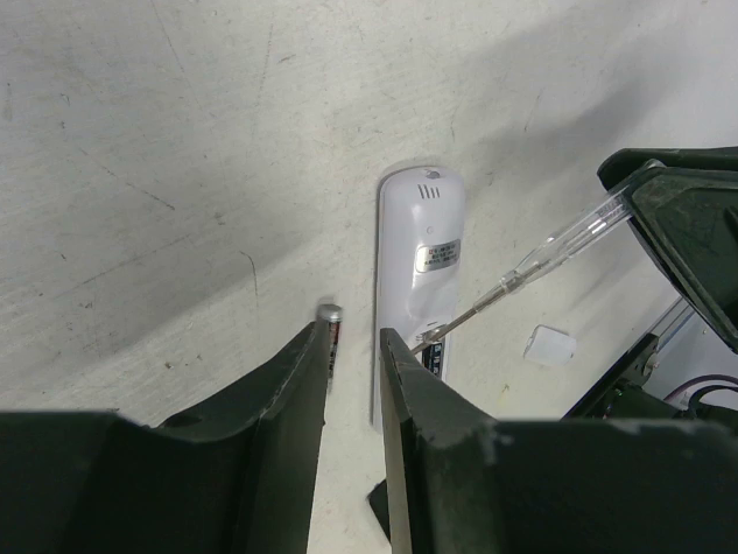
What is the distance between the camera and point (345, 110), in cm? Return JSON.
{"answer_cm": 17.7}

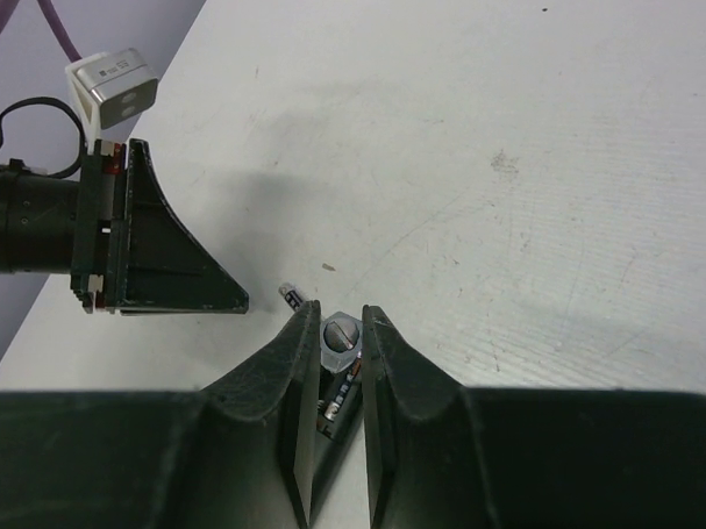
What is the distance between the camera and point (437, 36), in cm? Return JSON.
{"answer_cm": 34.0}

